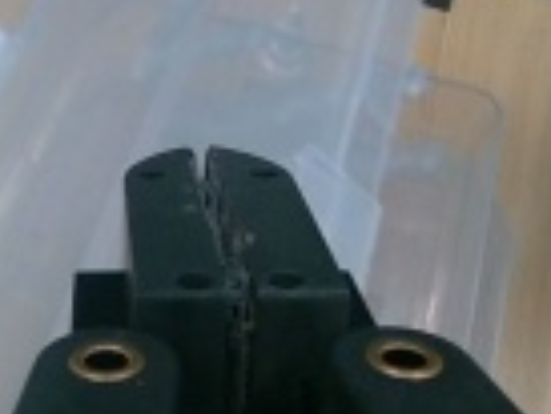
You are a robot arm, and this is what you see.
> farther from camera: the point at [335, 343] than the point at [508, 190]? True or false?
False.
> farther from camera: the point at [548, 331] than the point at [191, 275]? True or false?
True.
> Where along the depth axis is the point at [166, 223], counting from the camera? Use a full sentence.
From the lens, the point at [166, 223] is about 9.9 cm away.
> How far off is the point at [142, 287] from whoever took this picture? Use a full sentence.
From the viewpoint of this photo, the point at [142, 287] is 8.5 cm away.
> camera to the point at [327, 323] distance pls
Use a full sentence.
The distance between the camera and the point at [327, 323] comes out to 8.7 cm.
